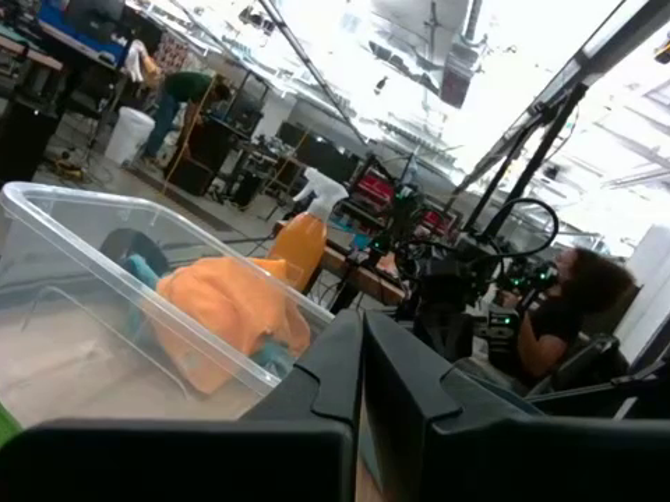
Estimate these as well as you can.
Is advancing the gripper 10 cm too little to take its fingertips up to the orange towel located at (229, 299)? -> yes
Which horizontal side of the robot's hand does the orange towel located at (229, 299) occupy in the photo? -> left
